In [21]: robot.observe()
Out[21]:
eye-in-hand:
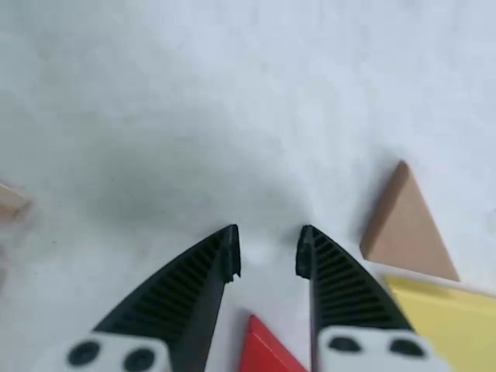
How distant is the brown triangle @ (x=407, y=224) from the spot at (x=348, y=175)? Roughly 2.3 cm in a straight line.
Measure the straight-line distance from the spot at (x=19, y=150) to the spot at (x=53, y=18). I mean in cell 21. That's roughly 4.4 cm.
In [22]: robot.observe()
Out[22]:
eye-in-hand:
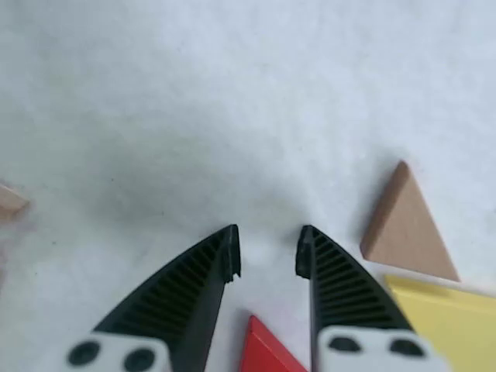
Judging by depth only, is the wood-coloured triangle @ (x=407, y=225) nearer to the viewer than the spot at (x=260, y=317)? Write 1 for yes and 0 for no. 1
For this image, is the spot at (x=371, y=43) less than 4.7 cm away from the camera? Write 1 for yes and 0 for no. 0
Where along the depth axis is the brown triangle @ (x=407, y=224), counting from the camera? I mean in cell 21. Maybe 10.8 cm.
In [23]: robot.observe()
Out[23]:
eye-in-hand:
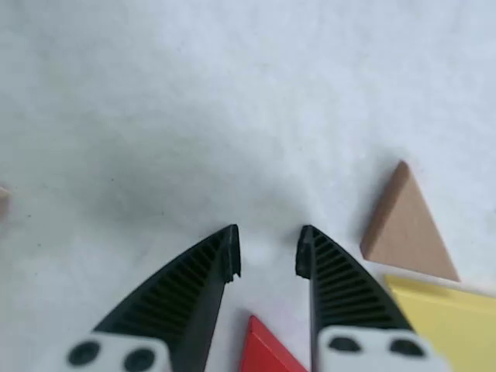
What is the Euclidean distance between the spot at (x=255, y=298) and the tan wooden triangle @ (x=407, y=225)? About 6.3 cm.
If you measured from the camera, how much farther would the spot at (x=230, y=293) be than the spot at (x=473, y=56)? 4.2 cm, approximately.
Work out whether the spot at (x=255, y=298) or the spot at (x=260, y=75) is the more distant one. the spot at (x=255, y=298)
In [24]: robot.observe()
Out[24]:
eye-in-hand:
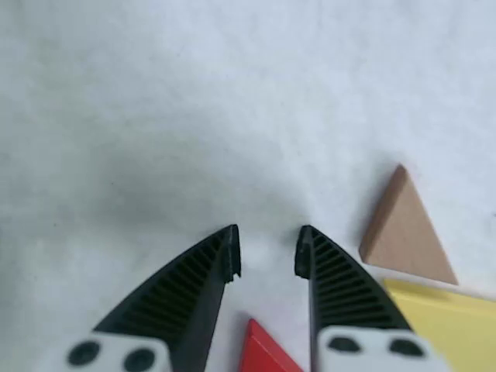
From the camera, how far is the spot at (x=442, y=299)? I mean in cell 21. Around 12.1 cm.
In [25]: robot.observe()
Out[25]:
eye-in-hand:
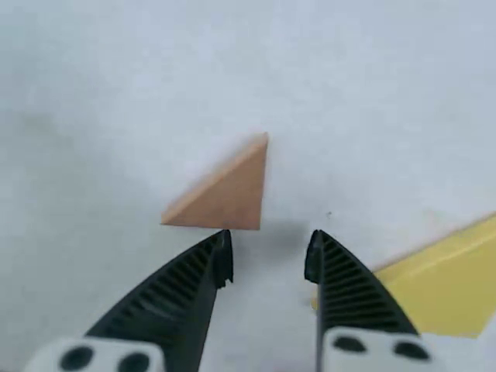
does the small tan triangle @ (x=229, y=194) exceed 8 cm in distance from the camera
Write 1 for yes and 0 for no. 1
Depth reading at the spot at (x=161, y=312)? Around 8.7 cm.
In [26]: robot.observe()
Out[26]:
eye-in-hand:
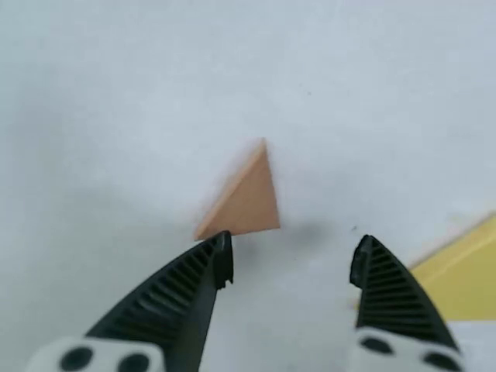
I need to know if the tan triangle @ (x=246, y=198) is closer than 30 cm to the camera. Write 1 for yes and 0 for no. 1
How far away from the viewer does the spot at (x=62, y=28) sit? I'd estimate 10.4 cm.
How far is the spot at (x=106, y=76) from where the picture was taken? It's roughly 11.1 cm from the lens.
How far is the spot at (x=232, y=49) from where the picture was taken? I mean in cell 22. The spot at (x=232, y=49) sits about 9.6 cm away.
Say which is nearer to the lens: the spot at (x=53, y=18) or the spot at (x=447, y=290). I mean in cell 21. Closer: the spot at (x=53, y=18)
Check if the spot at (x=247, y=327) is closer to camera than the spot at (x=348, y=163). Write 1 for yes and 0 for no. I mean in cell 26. 0
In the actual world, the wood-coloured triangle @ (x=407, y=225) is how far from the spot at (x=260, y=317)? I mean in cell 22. It's about 6.8 cm.
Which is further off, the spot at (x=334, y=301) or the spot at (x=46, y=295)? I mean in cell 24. the spot at (x=46, y=295)
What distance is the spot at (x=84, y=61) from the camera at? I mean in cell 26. Around 10.9 cm.
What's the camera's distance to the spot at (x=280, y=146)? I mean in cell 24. 10.8 cm from the camera.
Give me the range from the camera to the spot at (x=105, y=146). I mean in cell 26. That's 12.4 cm.
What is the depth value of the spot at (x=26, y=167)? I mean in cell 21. About 11.7 cm.
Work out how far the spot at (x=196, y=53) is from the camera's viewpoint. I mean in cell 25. 9.9 cm or so.
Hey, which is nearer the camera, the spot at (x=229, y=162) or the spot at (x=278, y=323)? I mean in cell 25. That would be the spot at (x=229, y=162).
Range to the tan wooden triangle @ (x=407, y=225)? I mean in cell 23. About 10.8 cm from the camera.
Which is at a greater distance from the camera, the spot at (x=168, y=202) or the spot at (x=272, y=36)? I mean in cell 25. That's the spot at (x=168, y=202).
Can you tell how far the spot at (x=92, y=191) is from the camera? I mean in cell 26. 13.4 cm or so.
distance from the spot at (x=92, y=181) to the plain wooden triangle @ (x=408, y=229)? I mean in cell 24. Roughly 10.3 cm in a straight line.
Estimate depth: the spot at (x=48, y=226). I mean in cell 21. Roughly 12.7 cm from the viewpoint.
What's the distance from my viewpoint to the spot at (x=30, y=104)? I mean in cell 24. Looks like 10.7 cm.
